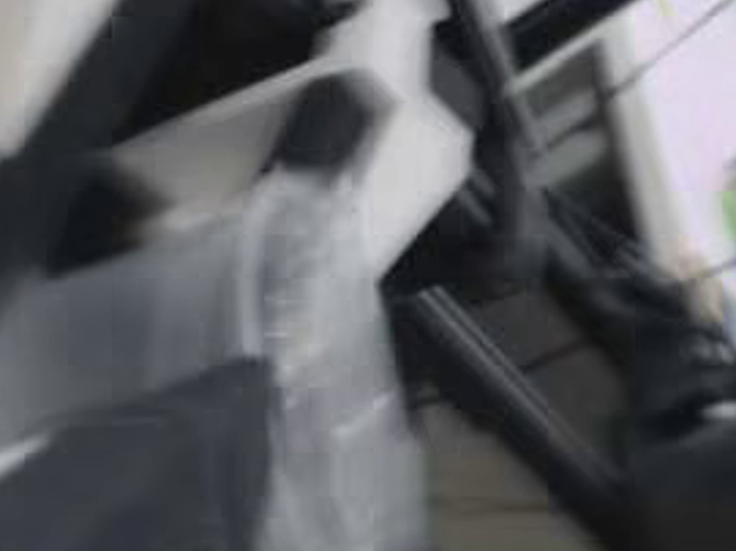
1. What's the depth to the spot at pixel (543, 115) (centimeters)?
Somewhere near 124 cm.
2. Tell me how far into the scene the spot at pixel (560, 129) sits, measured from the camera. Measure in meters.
Estimated at 1.23 m.
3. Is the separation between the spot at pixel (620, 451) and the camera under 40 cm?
no
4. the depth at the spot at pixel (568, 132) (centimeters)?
Estimated at 122 cm.
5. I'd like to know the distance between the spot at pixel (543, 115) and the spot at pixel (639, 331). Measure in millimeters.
Straight line: 478 mm.
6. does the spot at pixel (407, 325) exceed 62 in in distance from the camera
no
